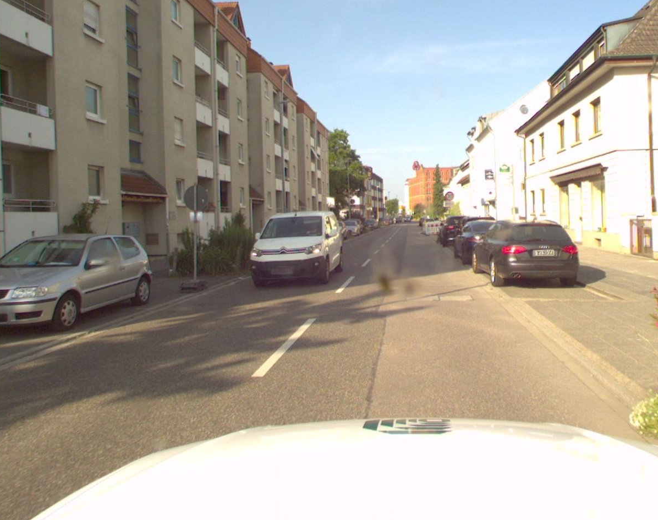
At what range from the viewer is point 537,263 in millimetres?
10241

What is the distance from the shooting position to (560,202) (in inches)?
1031

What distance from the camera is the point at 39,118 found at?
1749 centimetres

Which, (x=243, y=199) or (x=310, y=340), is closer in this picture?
(x=310, y=340)

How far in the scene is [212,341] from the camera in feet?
23.7

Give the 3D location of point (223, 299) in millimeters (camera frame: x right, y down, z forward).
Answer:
(-2096, 773, 11641)

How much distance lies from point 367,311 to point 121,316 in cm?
419

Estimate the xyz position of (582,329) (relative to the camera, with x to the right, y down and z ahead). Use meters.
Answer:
(3.33, 0.90, 6.66)

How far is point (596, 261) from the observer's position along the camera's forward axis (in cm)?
1509

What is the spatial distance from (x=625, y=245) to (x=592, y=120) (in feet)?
19.7

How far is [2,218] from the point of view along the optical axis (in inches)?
589

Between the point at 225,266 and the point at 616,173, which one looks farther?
the point at 616,173

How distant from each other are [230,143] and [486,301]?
25747 millimetres

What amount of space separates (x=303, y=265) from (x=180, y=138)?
15.5 m

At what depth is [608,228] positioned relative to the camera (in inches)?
756

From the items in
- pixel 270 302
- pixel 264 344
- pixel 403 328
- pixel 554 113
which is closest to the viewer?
pixel 264 344

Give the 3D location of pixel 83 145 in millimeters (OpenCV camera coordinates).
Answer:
(-7799, -3742, 18369)

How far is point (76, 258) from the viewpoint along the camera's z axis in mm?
9145

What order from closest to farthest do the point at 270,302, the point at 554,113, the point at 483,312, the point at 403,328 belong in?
the point at 403,328
the point at 483,312
the point at 270,302
the point at 554,113

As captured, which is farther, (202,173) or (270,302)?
(202,173)

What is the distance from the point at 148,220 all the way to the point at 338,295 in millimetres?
15894

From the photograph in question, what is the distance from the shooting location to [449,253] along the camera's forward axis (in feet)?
71.8

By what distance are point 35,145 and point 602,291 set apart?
15421mm
